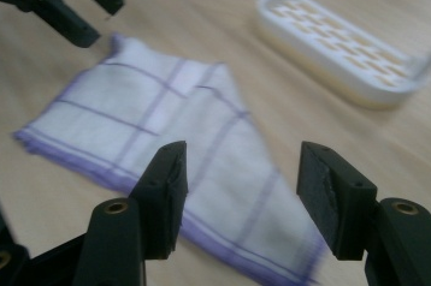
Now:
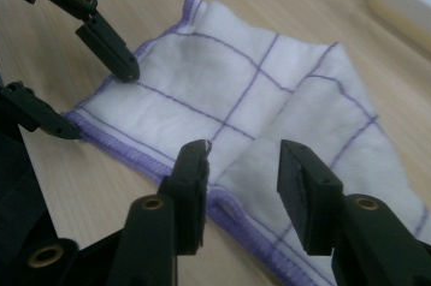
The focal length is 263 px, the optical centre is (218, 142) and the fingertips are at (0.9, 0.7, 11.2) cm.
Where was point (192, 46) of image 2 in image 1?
[116, 72]
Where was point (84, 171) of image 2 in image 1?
[34, 177]
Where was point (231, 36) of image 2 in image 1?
[144, 63]
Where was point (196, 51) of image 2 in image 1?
[119, 76]
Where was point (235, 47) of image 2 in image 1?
[146, 71]
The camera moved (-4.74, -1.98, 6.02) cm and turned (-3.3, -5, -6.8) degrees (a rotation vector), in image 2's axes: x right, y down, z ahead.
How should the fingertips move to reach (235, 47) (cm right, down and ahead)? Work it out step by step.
Same point in image 1: (146, 71)
Lens distortion: small
Corrected for the turn = (146, 71) rotated by (3.3, 5, 6.8) degrees = (179, 49)
Shift in x = 179 − 235 = -56 px
Pixels from centre = 179 − 218 = -39 px
Depth = (focal length × move right − pixels from centre × move ahead) ÷ shift = (263 × (-4.74) − (-39) × 6.02) ÷ (-56) = (-1246.62 − (-234.78)) ÷ (-56) = -1011.84 ÷ (-56) = 18.1 cm
Right of the camera = (x − centre x) × depth ÷ focal length = (235 − 218) × 18.1 ÷ 263 = 1.2 cm
Down from the camera = (y − centre y) × depth ÷ focal length = (47 − 142) × 18.1 ÷ 263 = -6.5 cm
From the fingertips = (right, down, depth) − fingertips = (1.2, -6.5, 18.1) − (0.9, 0.7, 11.2) = (0.3, -7.2, 6.9) cm
Would the fingertips close on that exact spot? no
